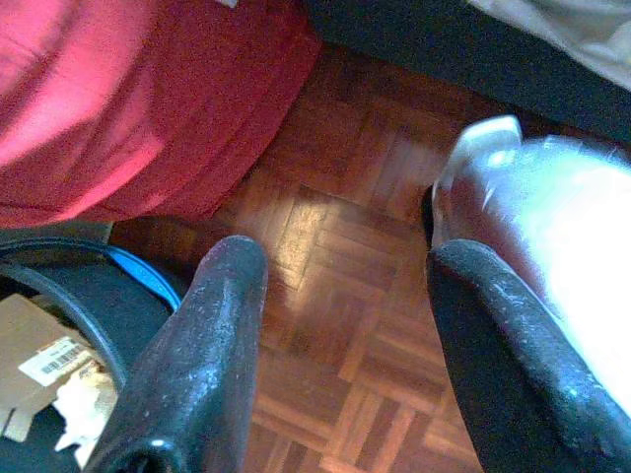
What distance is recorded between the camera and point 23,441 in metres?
0.490

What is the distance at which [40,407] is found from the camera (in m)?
0.510

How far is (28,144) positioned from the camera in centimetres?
24.4

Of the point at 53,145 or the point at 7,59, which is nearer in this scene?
the point at 7,59

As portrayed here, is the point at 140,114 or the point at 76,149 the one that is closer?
the point at 76,149

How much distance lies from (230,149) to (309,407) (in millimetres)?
412

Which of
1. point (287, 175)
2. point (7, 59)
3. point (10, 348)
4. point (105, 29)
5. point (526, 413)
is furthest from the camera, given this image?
point (287, 175)

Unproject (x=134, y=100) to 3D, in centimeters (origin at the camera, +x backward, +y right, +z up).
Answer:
(-30.9, -14.3, 10.5)

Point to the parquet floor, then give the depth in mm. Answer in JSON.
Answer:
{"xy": [335, 197], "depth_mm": 584}

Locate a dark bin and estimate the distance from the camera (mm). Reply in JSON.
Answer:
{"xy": [58, 344], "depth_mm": 492}

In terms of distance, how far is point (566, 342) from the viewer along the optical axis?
0.201 ft

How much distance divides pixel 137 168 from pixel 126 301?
0.450ft

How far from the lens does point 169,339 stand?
0.198 feet

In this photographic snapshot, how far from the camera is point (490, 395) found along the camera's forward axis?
7.0 centimetres

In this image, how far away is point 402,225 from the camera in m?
0.573

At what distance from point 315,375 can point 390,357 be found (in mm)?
120

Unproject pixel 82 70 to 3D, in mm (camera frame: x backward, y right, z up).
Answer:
(-257, -153, 107)

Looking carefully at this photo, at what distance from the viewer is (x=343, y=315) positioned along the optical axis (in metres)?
0.601

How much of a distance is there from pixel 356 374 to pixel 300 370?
0.286 feet
